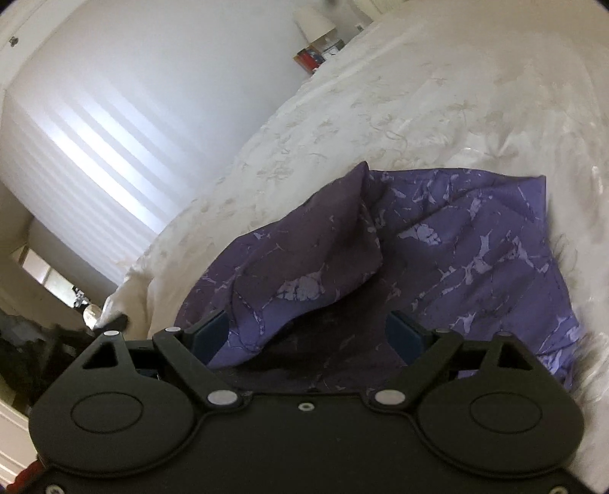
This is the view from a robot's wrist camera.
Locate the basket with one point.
I can't spot any basket.
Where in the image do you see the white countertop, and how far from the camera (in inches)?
I don't see the white countertop anywhere in the frame.
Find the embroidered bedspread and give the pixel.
<418, 95>
